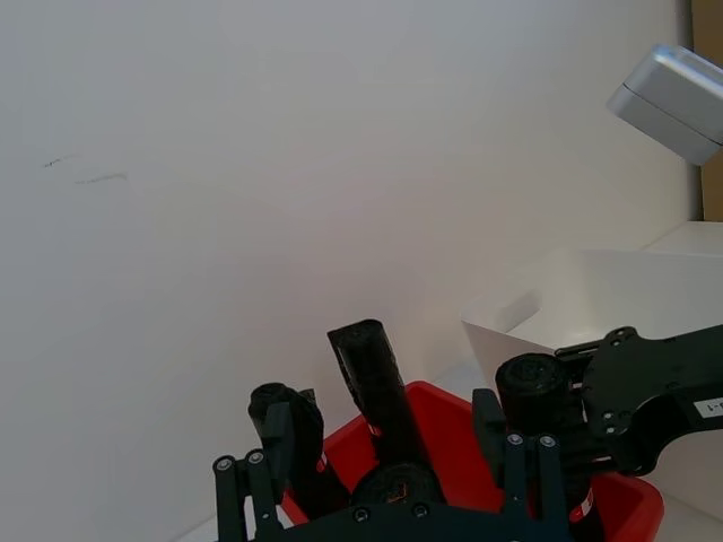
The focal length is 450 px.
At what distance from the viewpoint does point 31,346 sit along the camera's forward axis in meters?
0.370

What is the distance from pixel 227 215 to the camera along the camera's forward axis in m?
0.433

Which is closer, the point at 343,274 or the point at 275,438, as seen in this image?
the point at 275,438

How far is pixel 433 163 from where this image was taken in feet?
1.758

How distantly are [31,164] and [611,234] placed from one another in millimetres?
752

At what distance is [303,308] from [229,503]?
1.122 ft

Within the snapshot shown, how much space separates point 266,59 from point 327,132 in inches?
3.61

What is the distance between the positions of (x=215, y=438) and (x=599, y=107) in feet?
2.220

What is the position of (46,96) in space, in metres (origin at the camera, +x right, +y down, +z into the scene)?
(-0.256, -0.136, 0.357)

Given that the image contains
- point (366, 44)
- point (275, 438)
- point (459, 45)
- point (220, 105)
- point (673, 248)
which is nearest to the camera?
point (275, 438)

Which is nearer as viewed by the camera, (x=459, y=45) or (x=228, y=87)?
(x=228, y=87)

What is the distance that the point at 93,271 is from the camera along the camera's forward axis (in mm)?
385

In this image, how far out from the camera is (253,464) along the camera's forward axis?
0.485ft

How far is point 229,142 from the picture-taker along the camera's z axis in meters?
0.427

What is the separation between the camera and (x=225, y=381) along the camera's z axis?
449 mm

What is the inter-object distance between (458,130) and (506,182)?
0.104 m

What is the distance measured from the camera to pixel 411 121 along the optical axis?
1.689ft

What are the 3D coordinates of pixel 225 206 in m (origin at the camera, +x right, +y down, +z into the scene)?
(-0.134, -0.057, 0.431)

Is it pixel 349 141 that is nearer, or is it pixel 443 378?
pixel 349 141

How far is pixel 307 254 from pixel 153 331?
0.167 meters

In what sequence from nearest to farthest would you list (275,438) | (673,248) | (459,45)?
(275,438)
(459,45)
(673,248)

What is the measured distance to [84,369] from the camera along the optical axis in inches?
15.33

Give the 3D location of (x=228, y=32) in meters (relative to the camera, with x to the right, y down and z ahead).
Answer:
(-0.126, -0.218, 0.415)
